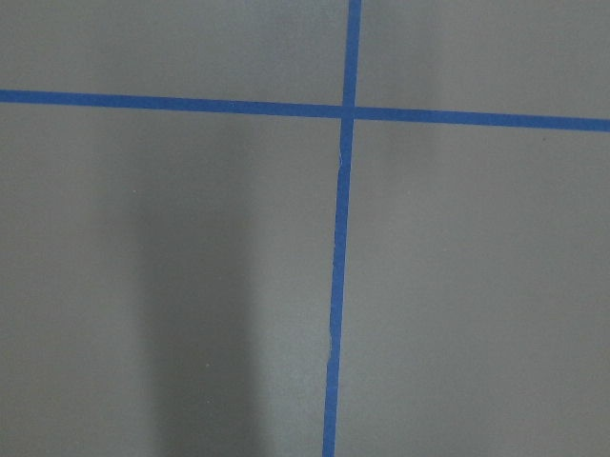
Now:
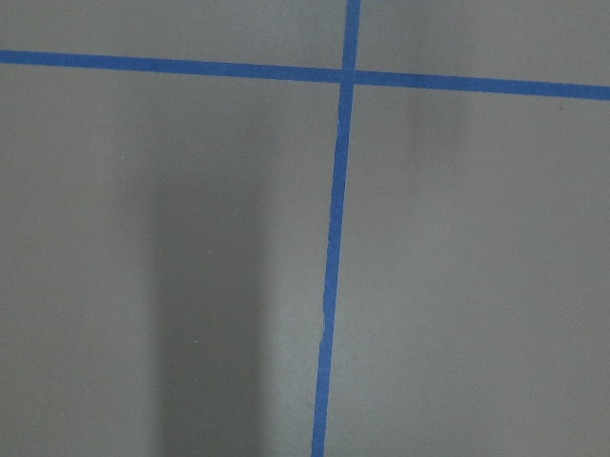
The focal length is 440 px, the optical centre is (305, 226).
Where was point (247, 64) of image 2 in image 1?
[253, 101]
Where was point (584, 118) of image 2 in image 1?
[565, 146]
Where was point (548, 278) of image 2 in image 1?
[537, 294]
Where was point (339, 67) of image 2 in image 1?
[340, 103]
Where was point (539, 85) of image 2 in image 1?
[524, 117]
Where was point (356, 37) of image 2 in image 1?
[355, 75]
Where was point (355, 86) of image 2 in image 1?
[356, 121]
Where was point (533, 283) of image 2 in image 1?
[524, 299]
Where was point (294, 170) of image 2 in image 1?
[299, 200]
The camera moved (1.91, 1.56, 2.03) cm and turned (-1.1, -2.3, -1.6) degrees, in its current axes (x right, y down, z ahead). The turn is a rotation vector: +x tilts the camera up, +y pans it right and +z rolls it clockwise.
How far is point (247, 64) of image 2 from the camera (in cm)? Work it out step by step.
Same point in image 1: (253, 101)
Lens distortion: small
With the camera's turn undone = (253, 101) rotated by (1.1, 2.3, 1.6) degrees = (274, 91)
Parallax in x = 274 - 247 = 27 px
Pixels from centre = 274 - 305 = -31 px
Depth = (focal length · move right - pixels from centre · move ahead) / parallax = (440 · 1.91 - (-31) · 2.03) / 27 = (840.4 - (-62.93)) / 27 = 903.33 / 27 = 33.5 cm
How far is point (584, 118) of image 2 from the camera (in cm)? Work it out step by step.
Same point in image 1: (565, 146)
Lens distortion: small
With the camera's turn undone = (565, 146) rotated by (1.1, 2.3, 1.6) degrees = (593, 143)
Parallax in y = 143 - 118 = 25 px
Pixels from centre = 143 - 226 = -83 px
Depth = (focal length · move down - pixels from centre · move ahead) / parallax = (440 · 1.56 - (-83) · 2.03) / 25 = (686.4 - (-168.49)) / 25 = 854.89 / 25 = 34.2 cm
